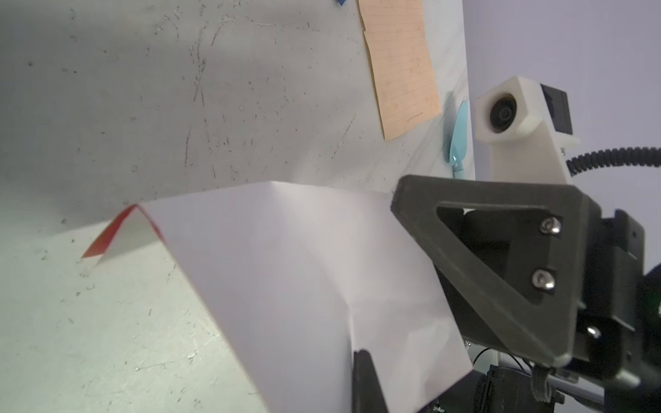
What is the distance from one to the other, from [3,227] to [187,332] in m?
0.096

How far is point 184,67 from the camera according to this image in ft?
0.590

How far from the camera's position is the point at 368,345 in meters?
0.100

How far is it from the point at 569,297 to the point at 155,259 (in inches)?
7.77

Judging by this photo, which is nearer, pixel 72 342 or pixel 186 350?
pixel 72 342

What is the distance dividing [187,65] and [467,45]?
531mm

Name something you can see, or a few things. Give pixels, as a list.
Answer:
- white sheet (305, 269)

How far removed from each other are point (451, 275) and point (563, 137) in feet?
0.367

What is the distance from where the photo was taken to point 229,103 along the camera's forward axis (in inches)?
7.86

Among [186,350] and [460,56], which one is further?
[460,56]

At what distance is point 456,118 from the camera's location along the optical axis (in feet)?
1.463

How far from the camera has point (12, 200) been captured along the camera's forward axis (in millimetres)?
136

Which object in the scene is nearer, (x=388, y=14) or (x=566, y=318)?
(x=566, y=318)

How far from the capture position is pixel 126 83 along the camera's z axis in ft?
0.527

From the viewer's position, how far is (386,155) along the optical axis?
12.98 inches

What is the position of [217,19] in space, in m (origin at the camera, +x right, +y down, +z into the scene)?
(-0.070, -0.111, 0.192)

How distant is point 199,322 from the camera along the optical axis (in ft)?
0.634

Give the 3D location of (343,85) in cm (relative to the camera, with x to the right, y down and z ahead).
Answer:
(1.3, -10.7, 27.7)
